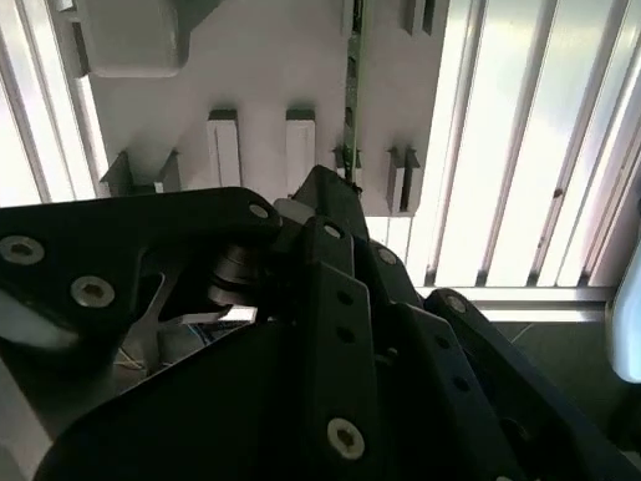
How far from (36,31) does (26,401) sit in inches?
10.96

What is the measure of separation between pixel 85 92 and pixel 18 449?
10.80 inches

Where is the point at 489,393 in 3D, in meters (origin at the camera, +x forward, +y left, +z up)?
(0.109, -0.036, -0.033)

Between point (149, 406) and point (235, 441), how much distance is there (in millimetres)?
13

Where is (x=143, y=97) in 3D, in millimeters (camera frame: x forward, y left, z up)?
(288, 106, 86)

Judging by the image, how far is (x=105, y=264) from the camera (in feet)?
0.259

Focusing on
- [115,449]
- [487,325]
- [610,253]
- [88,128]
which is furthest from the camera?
[610,253]

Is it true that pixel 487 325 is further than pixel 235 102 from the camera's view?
No

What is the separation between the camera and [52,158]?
31.6cm

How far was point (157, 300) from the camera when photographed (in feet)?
0.331

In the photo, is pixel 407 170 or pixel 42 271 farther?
pixel 407 170

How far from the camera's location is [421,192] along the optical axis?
0.325m

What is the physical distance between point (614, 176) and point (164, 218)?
33.4cm

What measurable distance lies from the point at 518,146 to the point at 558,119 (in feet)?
0.092

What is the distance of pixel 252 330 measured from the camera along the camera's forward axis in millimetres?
88

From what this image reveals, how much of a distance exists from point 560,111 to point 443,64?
0.083 metres

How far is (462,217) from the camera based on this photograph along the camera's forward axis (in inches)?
13.91

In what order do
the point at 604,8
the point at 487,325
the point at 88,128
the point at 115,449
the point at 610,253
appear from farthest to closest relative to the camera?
the point at 610,253 > the point at 88,128 > the point at 604,8 > the point at 487,325 > the point at 115,449

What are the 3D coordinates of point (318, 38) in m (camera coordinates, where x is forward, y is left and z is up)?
(0.272, 0.001, 0.113)

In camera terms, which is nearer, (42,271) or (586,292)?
(42,271)

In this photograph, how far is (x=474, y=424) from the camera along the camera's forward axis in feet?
0.259

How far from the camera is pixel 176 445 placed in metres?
0.063

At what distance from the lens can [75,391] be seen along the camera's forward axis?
0.231 feet
